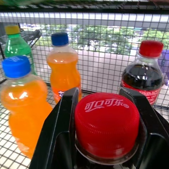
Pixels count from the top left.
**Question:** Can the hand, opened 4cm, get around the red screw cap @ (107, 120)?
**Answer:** yes

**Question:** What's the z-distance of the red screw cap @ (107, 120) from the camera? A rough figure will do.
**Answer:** The red screw cap @ (107, 120) sits about 6cm away.

